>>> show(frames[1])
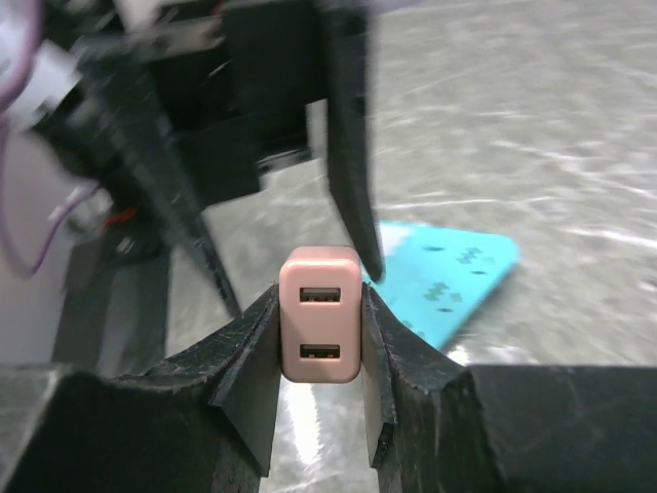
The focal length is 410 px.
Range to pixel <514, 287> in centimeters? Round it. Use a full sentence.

The depth of pixel <514, 287> is 34 cm.

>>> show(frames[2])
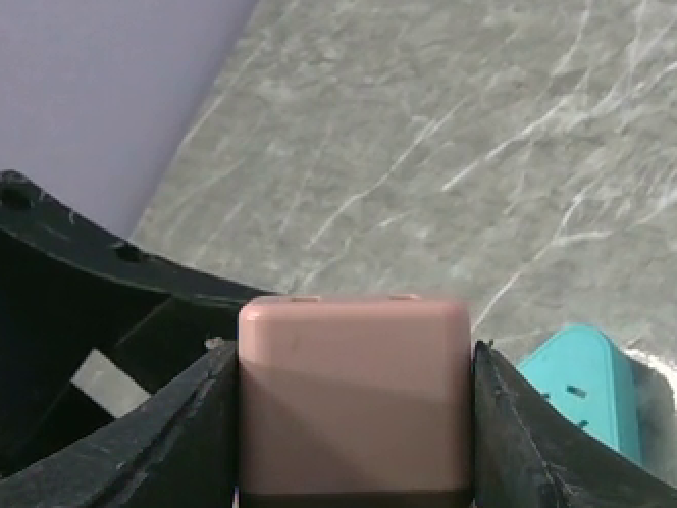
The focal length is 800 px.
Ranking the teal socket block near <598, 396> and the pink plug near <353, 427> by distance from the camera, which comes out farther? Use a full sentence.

Of the teal socket block near <598, 396> and the pink plug near <353, 427>, the camera is farther from the teal socket block.

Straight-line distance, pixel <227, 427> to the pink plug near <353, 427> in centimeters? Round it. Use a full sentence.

Measured in 3D, the distance from pixel <227, 427> to the pink plug near <353, 427> is 2 cm.

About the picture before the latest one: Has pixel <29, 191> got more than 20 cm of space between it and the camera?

Yes.

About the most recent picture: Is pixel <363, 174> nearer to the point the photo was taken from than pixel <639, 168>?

No.

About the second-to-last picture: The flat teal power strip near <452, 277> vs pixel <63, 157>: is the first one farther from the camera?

No.

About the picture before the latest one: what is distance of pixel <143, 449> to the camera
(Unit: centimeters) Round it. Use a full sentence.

Relative to the camera, pixel <143, 449> sits at a depth of 3 cm.

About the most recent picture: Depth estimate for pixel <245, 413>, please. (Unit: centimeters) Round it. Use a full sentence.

The camera depth at pixel <245, 413> is 13 cm.

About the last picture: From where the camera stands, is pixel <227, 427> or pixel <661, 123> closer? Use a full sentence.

Of pixel <227, 427> and pixel <661, 123>, the lower depth value goes to pixel <227, 427>.

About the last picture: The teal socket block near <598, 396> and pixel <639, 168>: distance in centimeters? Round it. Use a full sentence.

Measured in 3D, the distance from the teal socket block near <598, 396> to pixel <639, 168> is 12 cm.

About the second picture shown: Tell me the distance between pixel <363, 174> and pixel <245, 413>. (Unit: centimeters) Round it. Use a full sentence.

The distance separating pixel <363, 174> and pixel <245, 413> is roughly 36 cm.

